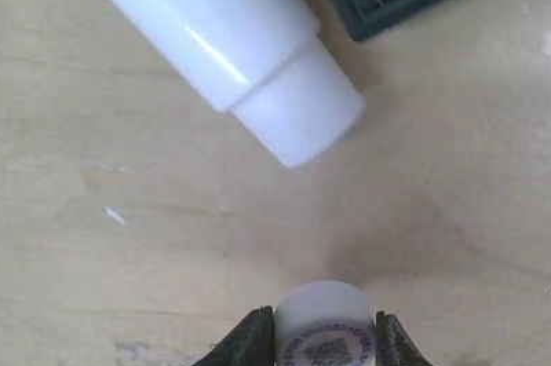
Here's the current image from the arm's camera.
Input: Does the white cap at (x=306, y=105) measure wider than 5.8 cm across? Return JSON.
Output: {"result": false}
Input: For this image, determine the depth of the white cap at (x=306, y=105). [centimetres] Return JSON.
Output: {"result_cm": 11.5}
